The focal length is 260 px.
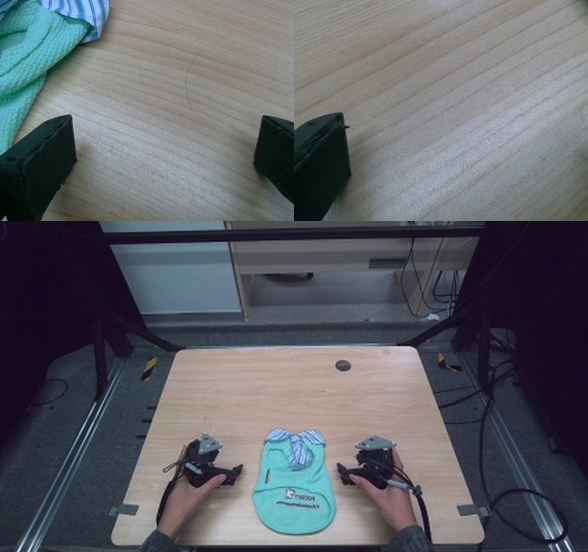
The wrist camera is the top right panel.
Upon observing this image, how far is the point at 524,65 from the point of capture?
11.4cm

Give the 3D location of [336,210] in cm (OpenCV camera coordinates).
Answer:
(-3.7, 3.5, 9.1)

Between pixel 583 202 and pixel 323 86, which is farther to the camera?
pixel 323 86

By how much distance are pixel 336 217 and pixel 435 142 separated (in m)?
0.044

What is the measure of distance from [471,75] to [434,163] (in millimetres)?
42

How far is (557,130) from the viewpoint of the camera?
101 millimetres

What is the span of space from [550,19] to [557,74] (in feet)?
0.106

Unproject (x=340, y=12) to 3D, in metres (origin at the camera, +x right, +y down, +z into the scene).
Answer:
(-0.051, -0.050, 0.131)

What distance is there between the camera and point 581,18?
125mm

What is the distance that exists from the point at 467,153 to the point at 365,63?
2.41 inches

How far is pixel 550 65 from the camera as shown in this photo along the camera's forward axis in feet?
0.373

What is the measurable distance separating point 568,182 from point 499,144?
28 mm

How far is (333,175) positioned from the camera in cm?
7.5

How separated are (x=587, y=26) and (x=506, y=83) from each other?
5.4 centimetres

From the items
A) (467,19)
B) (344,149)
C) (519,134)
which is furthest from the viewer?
(467,19)

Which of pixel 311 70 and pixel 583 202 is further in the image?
pixel 311 70

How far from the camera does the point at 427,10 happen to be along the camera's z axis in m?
0.130

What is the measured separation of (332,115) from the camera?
78 mm

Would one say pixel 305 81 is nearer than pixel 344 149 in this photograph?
No

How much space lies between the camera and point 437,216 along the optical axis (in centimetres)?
8.9

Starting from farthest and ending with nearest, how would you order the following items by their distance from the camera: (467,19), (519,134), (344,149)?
(467,19)
(519,134)
(344,149)

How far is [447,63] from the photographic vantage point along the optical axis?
11.6 cm

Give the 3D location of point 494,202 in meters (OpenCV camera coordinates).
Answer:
(0.019, 0.032, 0.090)
